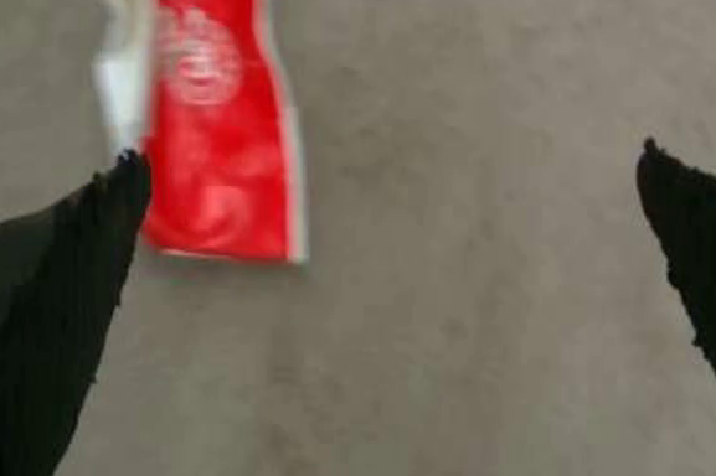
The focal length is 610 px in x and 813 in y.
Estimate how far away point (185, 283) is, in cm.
32.1
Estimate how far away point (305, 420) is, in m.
0.314
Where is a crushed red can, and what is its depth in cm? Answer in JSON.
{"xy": [194, 87], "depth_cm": 31.2}
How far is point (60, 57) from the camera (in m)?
0.340
